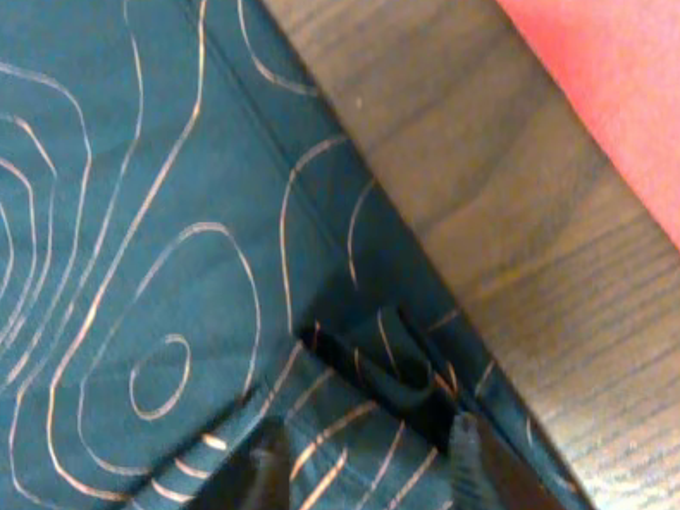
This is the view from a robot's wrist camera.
How far is it from pixel <343, 42> over to pixel <636, 497> (centimetres)? A rough figure will do.
=> About 13 cm.
Give me the range from the camera to pixel <343, 42>. Measure in centimetres. A rough figure will do.
=> About 15 cm.
What depth would a depth sensor at the camera report for pixel <331, 2> (centimetres)? A rough figure will do.
=> About 15 cm.
Looking at this photo, what's the depth of pixel <544, 269> (centimetres)? A rough figure will do.
=> About 13 cm.
What is the distance between pixel <333, 422> and pixel <544, 269>, measured point to point (centimetres)? A rough figure will do.
=> About 7 cm.
I want to know how far pixel <381, 143> is from pixel <327, 326>. Measure in centimetres. A rough figure will do.
=> About 5 cm.
